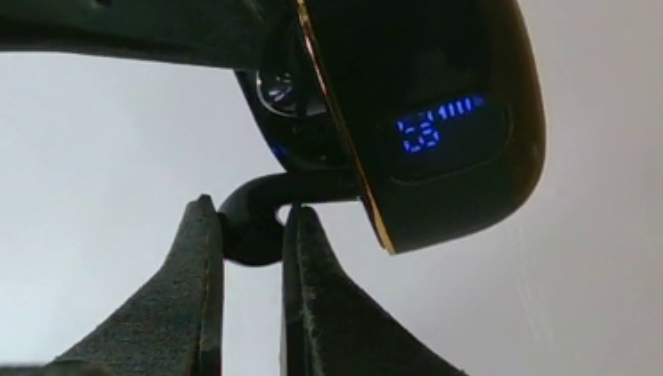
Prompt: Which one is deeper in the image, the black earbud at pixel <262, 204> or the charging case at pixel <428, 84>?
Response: That would be the black earbud.

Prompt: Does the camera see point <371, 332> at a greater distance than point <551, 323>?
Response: No

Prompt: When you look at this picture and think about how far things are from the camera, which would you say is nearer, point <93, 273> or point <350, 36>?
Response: Should be point <350, 36>.

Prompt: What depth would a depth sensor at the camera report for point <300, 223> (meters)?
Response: Roughly 0.127 metres.

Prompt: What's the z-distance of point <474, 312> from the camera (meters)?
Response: Approximately 0.654 metres.

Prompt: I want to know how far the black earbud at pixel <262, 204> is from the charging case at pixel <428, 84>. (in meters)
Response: They're about 0.039 metres apart.

